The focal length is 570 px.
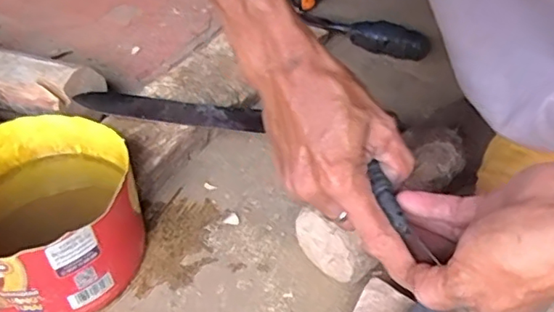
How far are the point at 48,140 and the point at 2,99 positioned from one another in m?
0.149

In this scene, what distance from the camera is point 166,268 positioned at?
1.602 ft

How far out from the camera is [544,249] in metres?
0.243

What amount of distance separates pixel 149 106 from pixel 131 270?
0.548ft

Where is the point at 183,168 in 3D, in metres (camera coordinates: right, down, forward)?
(-0.095, 0.012, 0.570)

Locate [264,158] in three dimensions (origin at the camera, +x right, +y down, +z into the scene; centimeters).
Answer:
(-1.3, 0.3, 57.5)

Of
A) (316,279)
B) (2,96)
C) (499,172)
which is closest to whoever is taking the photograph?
(499,172)

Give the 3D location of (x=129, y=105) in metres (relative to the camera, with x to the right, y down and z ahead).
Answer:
(-0.147, -0.051, 0.555)

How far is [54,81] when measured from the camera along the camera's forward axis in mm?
574

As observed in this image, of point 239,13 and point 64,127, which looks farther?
point 64,127

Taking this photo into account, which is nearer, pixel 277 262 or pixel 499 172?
pixel 499 172

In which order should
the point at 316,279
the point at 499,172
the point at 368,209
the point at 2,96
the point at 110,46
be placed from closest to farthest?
the point at 368,209 → the point at 499,172 → the point at 316,279 → the point at 2,96 → the point at 110,46

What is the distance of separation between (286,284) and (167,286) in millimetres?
99

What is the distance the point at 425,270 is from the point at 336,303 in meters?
0.157

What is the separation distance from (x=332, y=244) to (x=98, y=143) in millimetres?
225

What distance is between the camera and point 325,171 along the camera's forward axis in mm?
321

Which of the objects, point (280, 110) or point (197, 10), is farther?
point (197, 10)

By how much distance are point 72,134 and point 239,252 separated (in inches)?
7.22

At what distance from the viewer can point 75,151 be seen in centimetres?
51.0

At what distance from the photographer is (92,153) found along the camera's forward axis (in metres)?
0.510

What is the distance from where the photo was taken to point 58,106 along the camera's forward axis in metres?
0.575

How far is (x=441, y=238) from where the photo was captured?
0.348m

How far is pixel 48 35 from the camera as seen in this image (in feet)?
2.515
